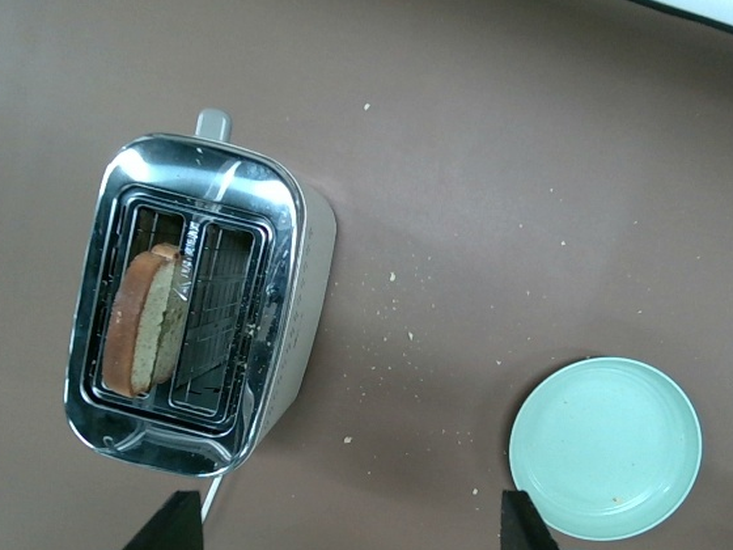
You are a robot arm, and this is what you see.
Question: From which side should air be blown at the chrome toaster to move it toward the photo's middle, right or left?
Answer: left

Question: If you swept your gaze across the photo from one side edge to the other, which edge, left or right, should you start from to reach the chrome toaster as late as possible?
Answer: right

